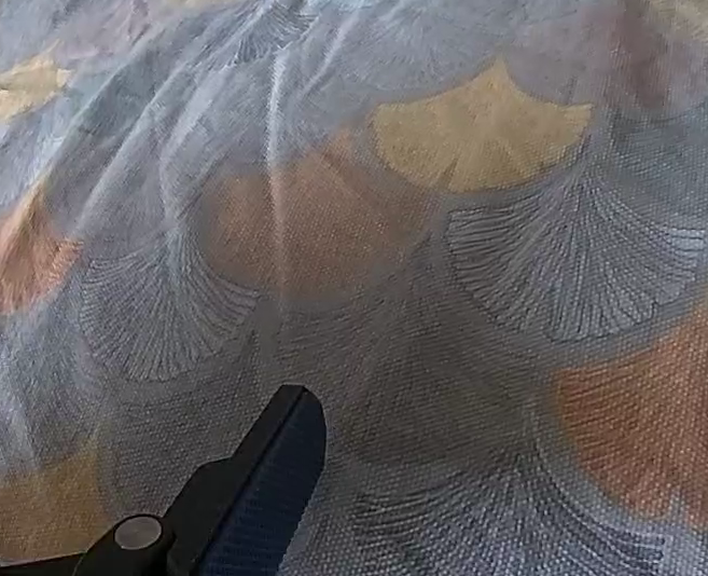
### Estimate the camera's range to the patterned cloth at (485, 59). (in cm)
17.1 cm

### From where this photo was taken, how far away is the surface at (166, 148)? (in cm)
18.7 cm

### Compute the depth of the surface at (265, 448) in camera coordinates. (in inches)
3.8 in

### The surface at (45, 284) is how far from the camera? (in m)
0.173 m

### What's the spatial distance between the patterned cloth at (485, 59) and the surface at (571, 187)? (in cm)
5.2 cm

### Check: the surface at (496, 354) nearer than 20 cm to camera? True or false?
true

